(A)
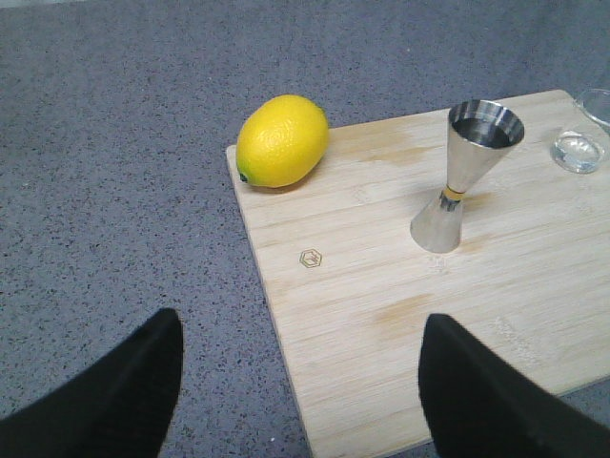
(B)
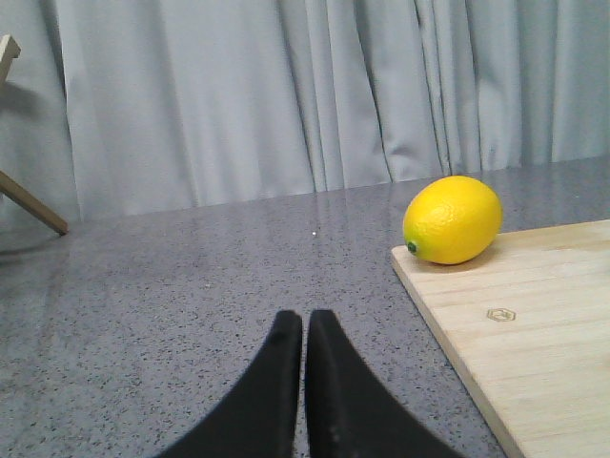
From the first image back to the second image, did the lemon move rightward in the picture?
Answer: Yes.
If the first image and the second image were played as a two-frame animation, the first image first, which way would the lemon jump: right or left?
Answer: Right.
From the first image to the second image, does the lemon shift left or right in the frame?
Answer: Right.
